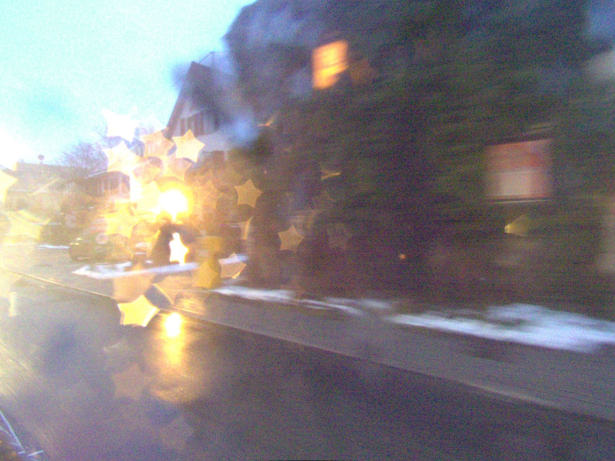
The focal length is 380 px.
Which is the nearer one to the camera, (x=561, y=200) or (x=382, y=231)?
(x=561, y=200)

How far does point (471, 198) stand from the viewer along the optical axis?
20.2 ft

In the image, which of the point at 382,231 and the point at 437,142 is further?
the point at 382,231

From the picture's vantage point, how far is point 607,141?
5.68 meters

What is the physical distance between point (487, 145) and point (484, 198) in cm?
83

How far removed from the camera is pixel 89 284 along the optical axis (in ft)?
38.0

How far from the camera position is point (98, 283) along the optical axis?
1195 centimetres

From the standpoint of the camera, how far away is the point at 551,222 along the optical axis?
6070mm

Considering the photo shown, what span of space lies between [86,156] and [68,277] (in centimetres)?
4320

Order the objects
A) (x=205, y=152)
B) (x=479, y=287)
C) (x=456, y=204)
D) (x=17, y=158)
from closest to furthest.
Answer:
(x=479, y=287)
(x=456, y=204)
(x=205, y=152)
(x=17, y=158)

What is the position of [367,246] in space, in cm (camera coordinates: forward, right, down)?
(749, 118, 30)

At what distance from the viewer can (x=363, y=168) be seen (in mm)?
7110

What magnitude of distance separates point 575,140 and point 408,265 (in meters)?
3.18

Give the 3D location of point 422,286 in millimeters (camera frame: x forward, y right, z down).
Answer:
(5961, 1784, 844)

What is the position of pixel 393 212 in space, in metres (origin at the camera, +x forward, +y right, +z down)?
(6.07, 1.37, -0.28)

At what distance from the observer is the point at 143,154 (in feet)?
114

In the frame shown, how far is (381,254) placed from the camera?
7.38 metres

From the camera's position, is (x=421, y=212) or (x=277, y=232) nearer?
(x=421, y=212)

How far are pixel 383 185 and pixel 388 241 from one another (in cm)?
101

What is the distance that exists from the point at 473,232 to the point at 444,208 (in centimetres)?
67

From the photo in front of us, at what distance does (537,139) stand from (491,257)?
2.06m

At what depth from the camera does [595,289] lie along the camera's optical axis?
570 cm

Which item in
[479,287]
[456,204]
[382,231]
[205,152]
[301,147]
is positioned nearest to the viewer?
[479,287]
